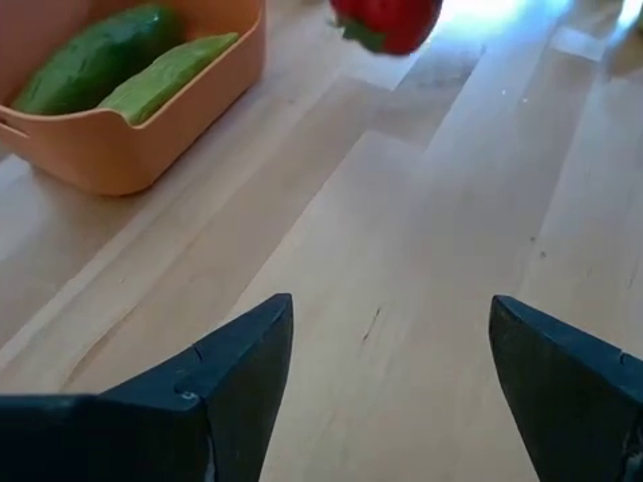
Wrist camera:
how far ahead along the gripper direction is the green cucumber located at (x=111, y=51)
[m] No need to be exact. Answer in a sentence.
The green cucumber located at (x=111, y=51) lies ahead of the gripper tips, along the gripper axis, by 0.25 metres.
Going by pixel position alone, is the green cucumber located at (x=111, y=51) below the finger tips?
No.
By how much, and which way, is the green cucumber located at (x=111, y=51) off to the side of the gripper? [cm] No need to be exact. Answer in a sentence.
The side offset from the fingertips to the green cucumber located at (x=111, y=51) works out to 18 centimetres to the left.
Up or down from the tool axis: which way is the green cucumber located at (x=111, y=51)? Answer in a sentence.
To aim directly at the green cucumber located at (x=111, y=51), the end effector must shift, in its own frame, up.
